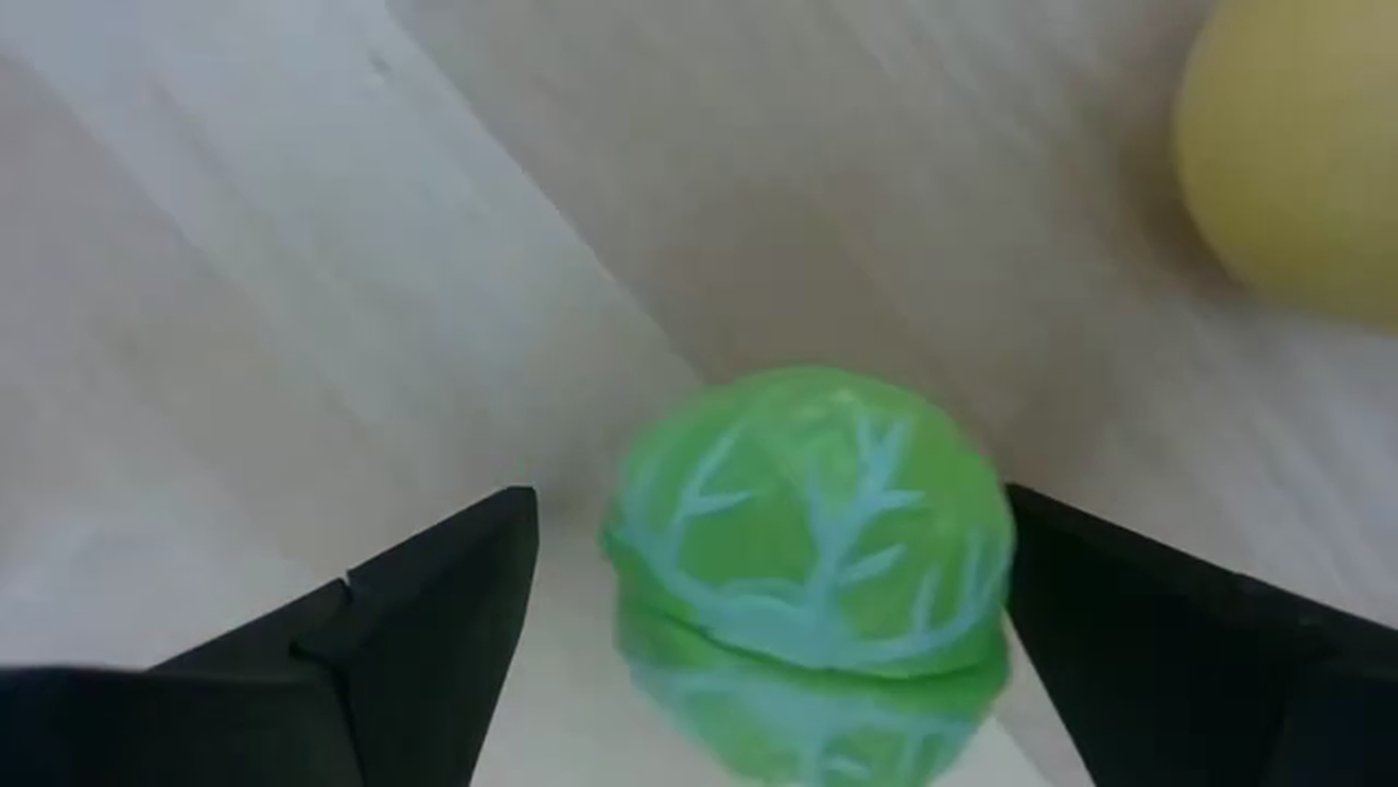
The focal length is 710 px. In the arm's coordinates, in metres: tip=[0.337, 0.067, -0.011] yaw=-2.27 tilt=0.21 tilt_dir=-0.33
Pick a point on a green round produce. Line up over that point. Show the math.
Green round produce: pixel (813, 486)
Where the gripper would land: (770, 524)
Gap right in the picture ≈ 0.004 m
Gap up in the picture ≈ 0.016 m
Picture right, in the arm's axes = (cos(yaw), sin(yaw)) = (cos(-2.27), sin(-2.27)) = (-0.644, -0.765)
Picture up, in the arm's axes = (-sin(yaw), cos(yaw)) = (0.765, -0.644)
Move = gap right × picture right + gap up × picture up = 0.004 × (-0.644, -0.765) + 0.016 × (0.765, -0.644) = (0.010, -0.013) m
Target = tip + move = (0.337, 0.067) + (0.010, -0.013) = (0.347, 0.054) m
Distance to move = √(0.010² + (-0.013)²) = 0.016 m
Lined up before the move (within 0.02 m)? 0.016 < 0.02, so yes
